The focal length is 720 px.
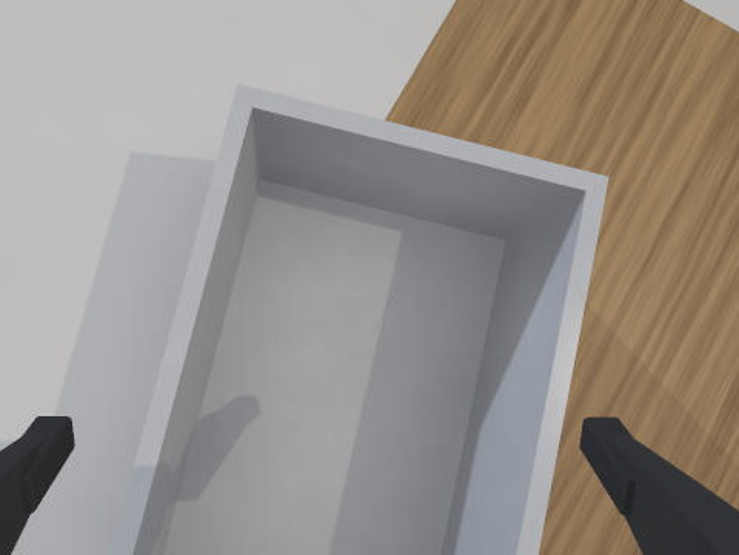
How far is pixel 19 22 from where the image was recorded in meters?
0.280

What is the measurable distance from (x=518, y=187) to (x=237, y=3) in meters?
0.147

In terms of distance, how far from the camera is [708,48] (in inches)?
12.31

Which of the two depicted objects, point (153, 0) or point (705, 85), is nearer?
point (153, 0)

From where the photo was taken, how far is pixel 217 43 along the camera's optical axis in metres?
0.289

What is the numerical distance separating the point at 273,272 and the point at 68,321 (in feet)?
0.261

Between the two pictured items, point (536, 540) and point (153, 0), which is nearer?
point (536, 540)

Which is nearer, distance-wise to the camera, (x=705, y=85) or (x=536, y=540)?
(x=536, y=540)

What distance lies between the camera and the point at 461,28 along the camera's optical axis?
0.988 feet

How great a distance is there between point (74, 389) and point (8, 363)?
1.05 inches

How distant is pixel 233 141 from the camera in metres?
0.203

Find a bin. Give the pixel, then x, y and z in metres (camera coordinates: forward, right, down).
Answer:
[365,344], at (0.276, -0.002, 0.026)

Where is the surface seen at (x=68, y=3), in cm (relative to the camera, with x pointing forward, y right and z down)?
(28.4, -12.1, -11.0)

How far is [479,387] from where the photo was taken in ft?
0.895

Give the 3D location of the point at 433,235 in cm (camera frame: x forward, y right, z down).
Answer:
(28.5, 2.5, -1.7)

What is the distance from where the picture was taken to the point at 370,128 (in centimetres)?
20.8

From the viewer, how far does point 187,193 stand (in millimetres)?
279
